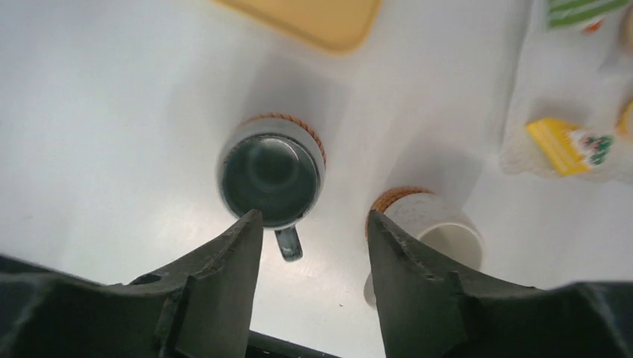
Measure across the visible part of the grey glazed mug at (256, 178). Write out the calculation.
Real size ~ 8.0 cm
Opposite edges: (218, 168), (317, 196)
Apparent size = sqrt((317 - 218)**2 + (196 - 168)**2) = 103 px
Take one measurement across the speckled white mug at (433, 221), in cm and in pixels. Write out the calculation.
Real size ~ 8.9 cm
Opposite edges: (397, 199), (482, 251)
Apparent size = sqrt((482 - 397)**2 + (251 - 199)**2) = 100 px
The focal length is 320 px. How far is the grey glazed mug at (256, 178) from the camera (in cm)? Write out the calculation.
Depth = focal length * real size / apparent size = 320 * 8.0 / 103 = 24.9 cm
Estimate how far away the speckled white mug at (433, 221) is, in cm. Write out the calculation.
Depth = focal length * real size / apparent size = 320 * 8.9 / 100 = 28.5 cm
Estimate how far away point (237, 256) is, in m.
0.10
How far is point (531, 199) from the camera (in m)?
0.39
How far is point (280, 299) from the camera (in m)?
0.38
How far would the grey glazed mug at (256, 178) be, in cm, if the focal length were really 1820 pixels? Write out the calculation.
Depth = focal length * real size / apparent size = 1820 * 8.0 / 103 = 141.4 cm
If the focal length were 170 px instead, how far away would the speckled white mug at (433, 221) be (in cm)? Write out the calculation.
Depth = focal length * real size / apparent size = 170 * 8.9 / 100 = 15.1 cm
